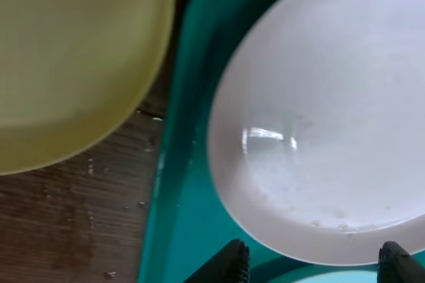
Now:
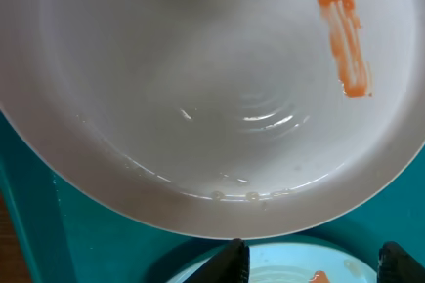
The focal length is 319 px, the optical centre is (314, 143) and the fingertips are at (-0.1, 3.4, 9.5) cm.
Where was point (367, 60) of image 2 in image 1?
out of view
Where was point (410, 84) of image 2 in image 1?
out of view
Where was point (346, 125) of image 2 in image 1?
out of view
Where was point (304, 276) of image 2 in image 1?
out of view
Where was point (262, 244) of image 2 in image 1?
[339, 271]
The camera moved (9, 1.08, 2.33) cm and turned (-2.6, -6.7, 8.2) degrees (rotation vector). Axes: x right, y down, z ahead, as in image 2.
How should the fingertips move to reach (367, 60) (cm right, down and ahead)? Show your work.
In image 1: out of view, so can't triangulate
Depth: about 15.6 cm
Right of the camera = (x - centre x) * depth / focal length = (367 - 314) * 15.6 / 319 = 2.6 cm
Down from the camera = (y - centre y) * depth / focal length = (60 - 143) * 15.6 / 319 = -4.1 cm
From the fingertips = (right, down, depth) - fingertips = (2.6, -4.1, 15.6) - (-0.1, 3.4, 9.5) = (2.7, -7.5, 6.1) cm
If I closed now, would that point be between the fingertips? no
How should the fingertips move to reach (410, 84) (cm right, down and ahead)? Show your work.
In image 1: out of view, so can't triangulate
Depth: about 16.1 cm
Right of the camera = (x - centre x) * depth / focal length = (410 - 314) * 16.1 / 319 = 4.8 cm
Down from the camera = (y - centre y) * depth / focal length = (84 - 143) * 16.1 / 319 = -3.0 cm
From the fingertips = (right, down, depth) - fingertips = (4.8, -3.0, 16.1) - (-0.1, 3.4, 9.5) = (4.9, -6.4, 6.6) cm
If I closed now, would that point be between the fingertips? no
